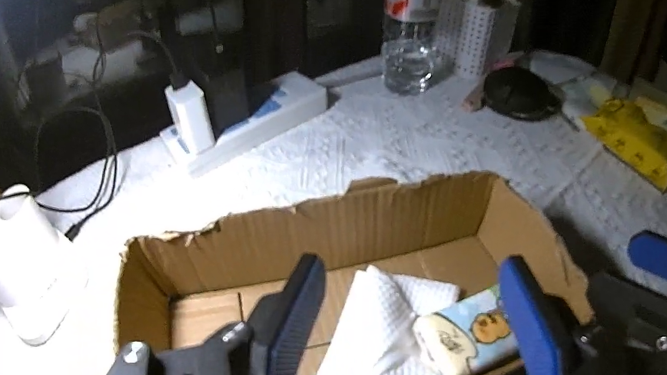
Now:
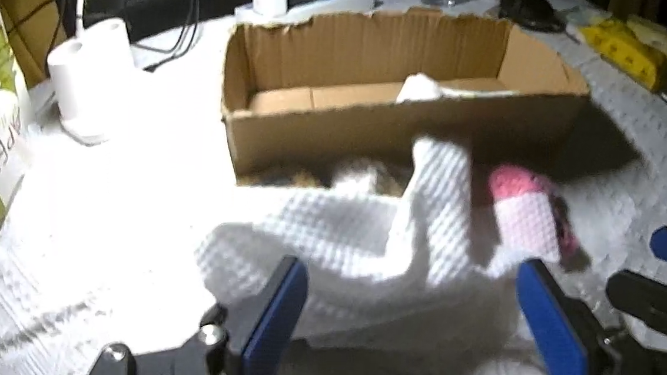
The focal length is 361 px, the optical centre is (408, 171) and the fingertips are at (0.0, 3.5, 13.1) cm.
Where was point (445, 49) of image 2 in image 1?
[405, 223]
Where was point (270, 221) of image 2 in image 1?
out of view
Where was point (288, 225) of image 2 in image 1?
out of view
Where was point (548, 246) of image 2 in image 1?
out of view
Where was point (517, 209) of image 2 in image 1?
out of view
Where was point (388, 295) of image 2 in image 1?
out of view
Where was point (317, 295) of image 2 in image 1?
out of view
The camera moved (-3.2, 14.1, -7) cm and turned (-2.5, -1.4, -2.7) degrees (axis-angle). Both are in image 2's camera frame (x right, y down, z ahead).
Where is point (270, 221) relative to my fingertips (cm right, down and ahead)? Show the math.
Match in image 1: out of view, so can't triangulate
Estimated depth: about 12.4 cm
Right of the camera: about -5.0 cm
Down from the camera: about 1.8 cm
From the fingertips = (right, down, depth) - fingertips = (-5.0, 1.8, 12.4) - (0.0, 3.5, 13.1) = (-5.0, -1.7, -0.7) cm
Between the fingers? no
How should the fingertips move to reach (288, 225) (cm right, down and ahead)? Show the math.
Match in image 1: out of view, so can't triangulate
Estimated depth: about 13.0 cm
Right of the camera: about -4.5 cm
Down from the camera: about 2.0 cm
From the fingertips = (right, down, depth) - fingertips = (-4.5, 2.0, 13.0) - (0.0, 3.5, 13.1) = (-4.5, -1.5, -0.1) cm
Between the fingers? maybe
